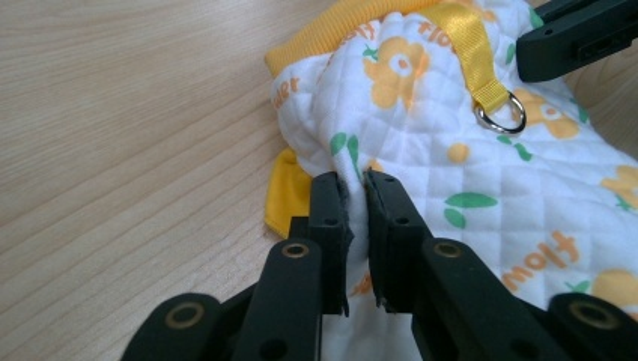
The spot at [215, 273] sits 13 cm from the camera.
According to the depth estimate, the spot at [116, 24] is 18 cm from the camera.
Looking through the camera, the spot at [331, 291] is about 8 cm away.
